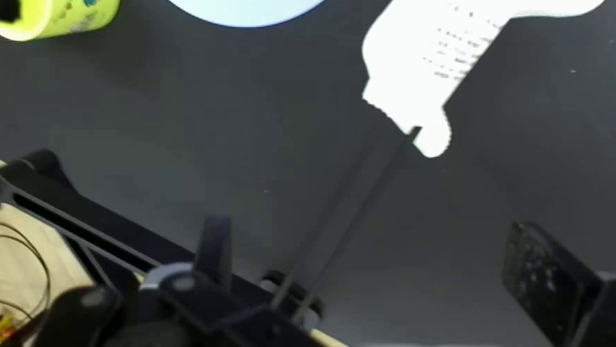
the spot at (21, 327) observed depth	196.2 centimeters
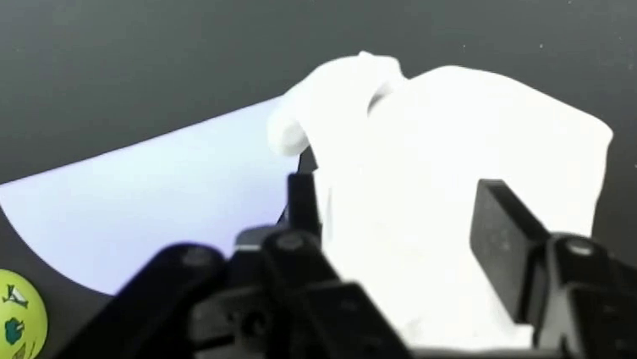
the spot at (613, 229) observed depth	43.8 centimeters
